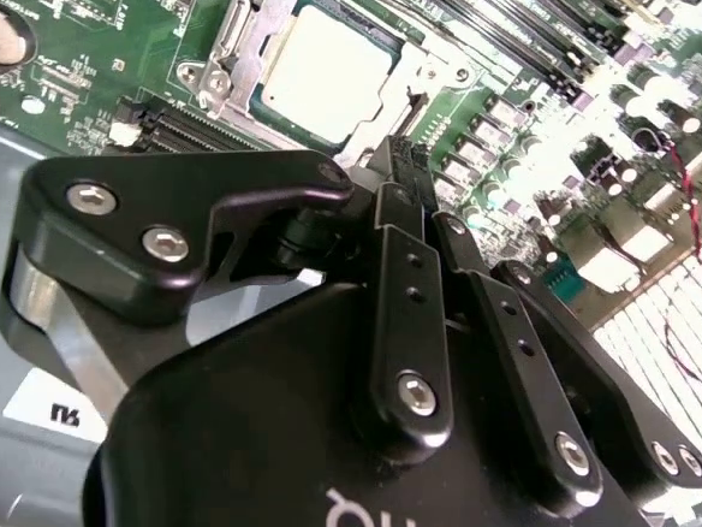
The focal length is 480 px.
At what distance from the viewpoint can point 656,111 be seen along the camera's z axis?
19.8cm

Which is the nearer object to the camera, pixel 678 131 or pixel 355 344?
pixel 355 344

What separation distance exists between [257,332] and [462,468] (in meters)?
0.04

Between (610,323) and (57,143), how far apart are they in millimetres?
268

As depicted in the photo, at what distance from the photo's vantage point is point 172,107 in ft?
0.66

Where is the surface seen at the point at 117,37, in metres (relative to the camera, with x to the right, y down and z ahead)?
(-0.092, -0.089, 0.186)

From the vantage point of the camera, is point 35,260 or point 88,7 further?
point 88,7

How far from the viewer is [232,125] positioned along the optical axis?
0.21 m

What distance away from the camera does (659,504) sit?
87mm

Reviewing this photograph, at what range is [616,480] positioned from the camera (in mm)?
90

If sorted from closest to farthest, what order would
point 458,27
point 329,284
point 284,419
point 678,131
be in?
point 284,419, point 329,284, point 458,27, point 678,131

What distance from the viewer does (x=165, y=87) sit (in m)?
0.20

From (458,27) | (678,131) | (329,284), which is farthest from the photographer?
(678,131)

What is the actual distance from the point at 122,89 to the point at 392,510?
7.89 inches

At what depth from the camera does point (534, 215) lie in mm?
232

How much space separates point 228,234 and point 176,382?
0.141ft

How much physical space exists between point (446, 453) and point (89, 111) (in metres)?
0.21

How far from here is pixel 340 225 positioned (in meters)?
0.12

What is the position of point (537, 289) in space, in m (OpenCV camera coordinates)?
(0.050, 0.007, 0.127)

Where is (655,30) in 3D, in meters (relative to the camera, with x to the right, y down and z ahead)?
(0.118, -0.090, 0.178)

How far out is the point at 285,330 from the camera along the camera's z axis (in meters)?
0.08

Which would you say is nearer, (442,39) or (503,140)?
(442,39)

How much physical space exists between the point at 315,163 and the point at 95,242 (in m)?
0.06
